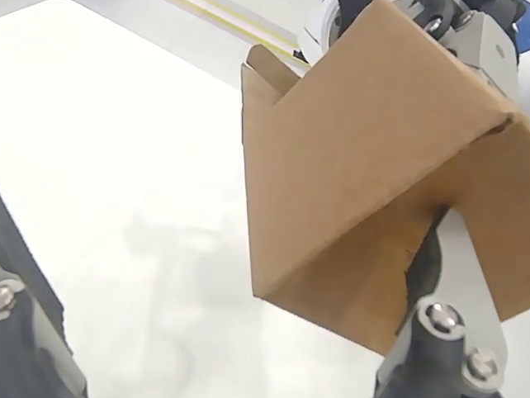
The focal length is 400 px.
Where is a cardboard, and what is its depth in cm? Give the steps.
Pixel: (389, 132)
Endpoints: (249, 235), (529, 124)
Apparent size = √((529 - 249)² + (235 - 124)²) = 301 px
True size ≈ 8.1 cm
Distance from the camera = focal length × true size / apparent size = 400 × 8.1 / 301 = 10.8 cm
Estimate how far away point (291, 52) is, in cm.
304.9
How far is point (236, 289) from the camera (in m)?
0.381
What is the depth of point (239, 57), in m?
2.596
